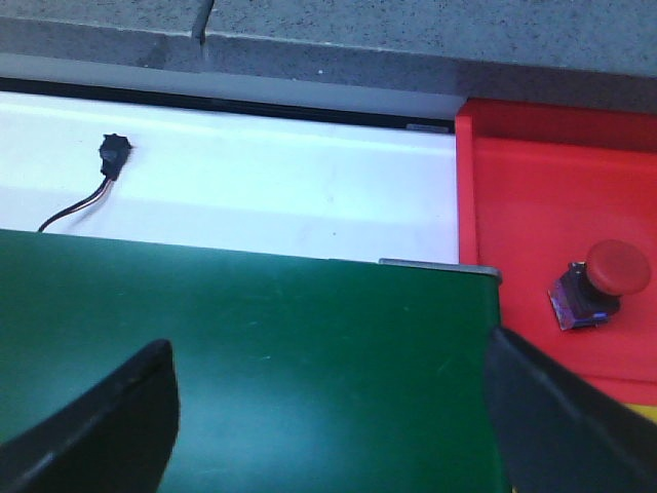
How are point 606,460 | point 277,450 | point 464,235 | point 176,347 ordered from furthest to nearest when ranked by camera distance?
point 464,235, point 176,347, point 277,450, point 606,460

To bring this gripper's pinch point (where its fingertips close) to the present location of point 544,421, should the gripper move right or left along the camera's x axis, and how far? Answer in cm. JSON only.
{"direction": "right", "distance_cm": 3.4}

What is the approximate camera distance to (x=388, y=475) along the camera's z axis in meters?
0.266

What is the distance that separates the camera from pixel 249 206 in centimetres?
42.4

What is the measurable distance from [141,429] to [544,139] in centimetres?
44.2

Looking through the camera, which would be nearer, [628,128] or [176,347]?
[176,347]

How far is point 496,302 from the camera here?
31.6cm

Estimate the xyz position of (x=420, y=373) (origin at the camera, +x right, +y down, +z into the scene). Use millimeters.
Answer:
(55, 80, 292)

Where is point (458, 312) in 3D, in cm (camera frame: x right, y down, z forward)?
(8.1, 4.8, 31.0)

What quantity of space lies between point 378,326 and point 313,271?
0.053 metres

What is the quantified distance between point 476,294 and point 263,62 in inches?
9.58

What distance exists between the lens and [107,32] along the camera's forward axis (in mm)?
393

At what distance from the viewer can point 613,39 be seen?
39.3 centimetres

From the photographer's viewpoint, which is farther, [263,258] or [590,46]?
[590,46]

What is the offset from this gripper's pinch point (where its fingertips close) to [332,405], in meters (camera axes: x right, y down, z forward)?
(0.001, 0.063, 0.166)

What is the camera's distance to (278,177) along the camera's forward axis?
1.445 ft

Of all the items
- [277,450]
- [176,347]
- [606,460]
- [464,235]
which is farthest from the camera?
[464,235]

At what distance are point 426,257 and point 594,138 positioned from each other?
18.8 cm

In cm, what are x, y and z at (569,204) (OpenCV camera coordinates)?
(20.5, -2.5, 42.7)

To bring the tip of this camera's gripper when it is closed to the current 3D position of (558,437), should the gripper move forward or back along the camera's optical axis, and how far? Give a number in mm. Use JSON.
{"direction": "back", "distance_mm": 35}

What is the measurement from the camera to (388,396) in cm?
28.6

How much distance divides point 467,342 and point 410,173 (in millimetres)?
186

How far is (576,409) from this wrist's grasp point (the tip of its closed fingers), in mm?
53

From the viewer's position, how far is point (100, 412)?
0.081 meters

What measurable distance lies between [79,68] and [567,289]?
0.440 m

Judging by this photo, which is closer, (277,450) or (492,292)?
(277,450)

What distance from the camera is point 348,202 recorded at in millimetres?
428
